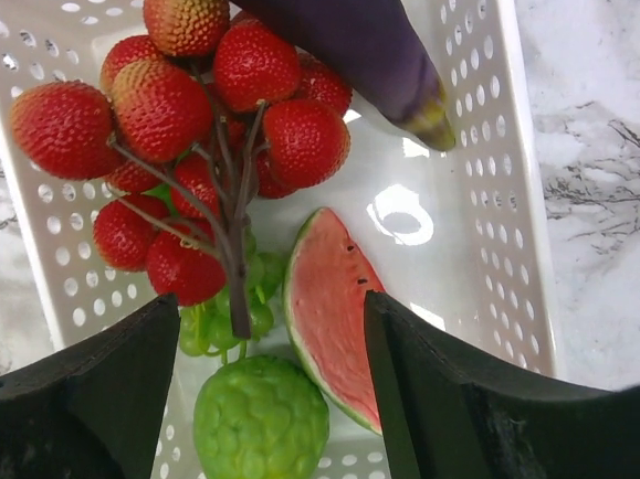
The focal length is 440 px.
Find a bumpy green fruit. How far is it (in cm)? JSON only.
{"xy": [262, 421], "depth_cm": 20.7}
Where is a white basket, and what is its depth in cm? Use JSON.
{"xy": [469, 265], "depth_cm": 23.9}
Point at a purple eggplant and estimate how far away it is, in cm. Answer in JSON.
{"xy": [350, 22], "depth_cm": 16.2}
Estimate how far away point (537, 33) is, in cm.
22.1
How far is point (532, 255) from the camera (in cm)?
16.2
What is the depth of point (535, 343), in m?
0.177
